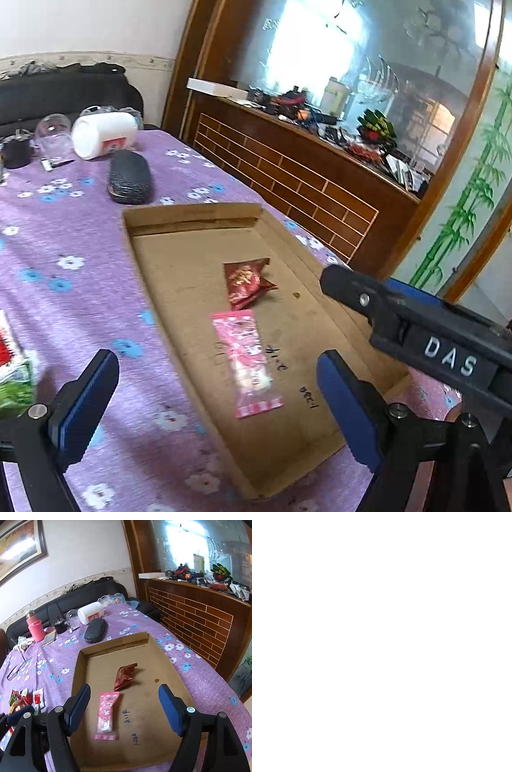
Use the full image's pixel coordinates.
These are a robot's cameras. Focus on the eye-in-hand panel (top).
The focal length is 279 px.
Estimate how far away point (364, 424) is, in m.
0.068
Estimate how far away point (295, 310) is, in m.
0.300
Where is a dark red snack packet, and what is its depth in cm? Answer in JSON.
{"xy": [245, 281], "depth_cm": 27.6}
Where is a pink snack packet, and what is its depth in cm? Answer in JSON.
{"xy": [249, 363], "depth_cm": 21.3}
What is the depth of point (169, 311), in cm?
25.6
